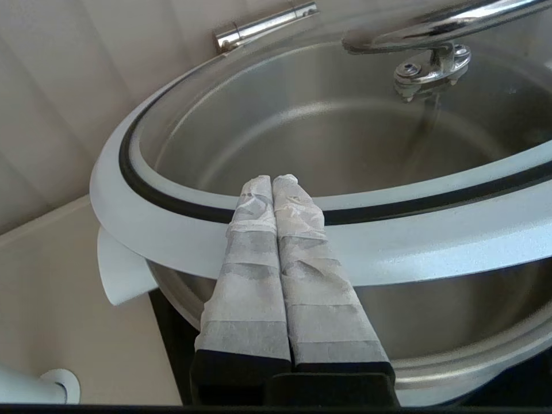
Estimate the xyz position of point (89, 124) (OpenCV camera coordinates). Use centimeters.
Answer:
(-19.9, -8.9, 38.3)

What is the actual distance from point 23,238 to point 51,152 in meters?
0.110

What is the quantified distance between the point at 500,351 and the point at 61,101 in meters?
0.399

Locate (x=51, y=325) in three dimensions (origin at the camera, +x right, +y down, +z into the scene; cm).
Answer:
(-22.7, 12.0, 35.5)

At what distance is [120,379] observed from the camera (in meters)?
0.314

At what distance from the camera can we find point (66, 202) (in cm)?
43.3

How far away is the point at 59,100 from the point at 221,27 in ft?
0.588

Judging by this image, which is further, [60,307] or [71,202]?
[71,202]

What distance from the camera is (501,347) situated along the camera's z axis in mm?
180

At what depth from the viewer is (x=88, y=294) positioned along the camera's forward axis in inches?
14.56

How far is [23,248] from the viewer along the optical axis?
40.7cm

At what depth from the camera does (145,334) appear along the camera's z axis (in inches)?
13.24

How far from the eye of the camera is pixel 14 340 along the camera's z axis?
0.351 metres

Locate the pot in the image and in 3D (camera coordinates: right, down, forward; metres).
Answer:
[475, 356], at (0.091, 0.069, 0.179)

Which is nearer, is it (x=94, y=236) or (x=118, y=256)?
(x=118, y=256)

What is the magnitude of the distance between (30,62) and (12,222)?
7.89 inches

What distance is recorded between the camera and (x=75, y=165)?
40.6 centimetres
